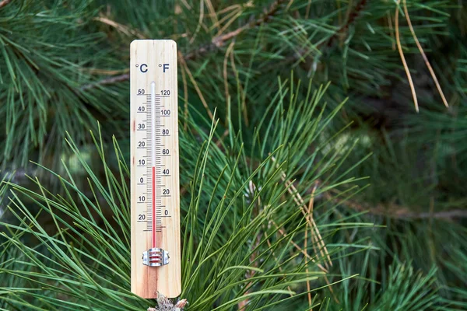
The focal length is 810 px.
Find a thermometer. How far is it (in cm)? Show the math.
Pixel: (153, 168)
Edges: (153, 40), (156, 296)
Size in pixels = √((156 - 153)² + (296 - 40)²) = 256 px
Real size ≈ 19.8 cm
Distance = focal length × real size / size in pixels = 810 × 19.8 / 256 = 62.6 cm
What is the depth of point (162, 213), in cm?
62.8
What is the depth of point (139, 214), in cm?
62.5
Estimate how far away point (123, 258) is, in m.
0.642
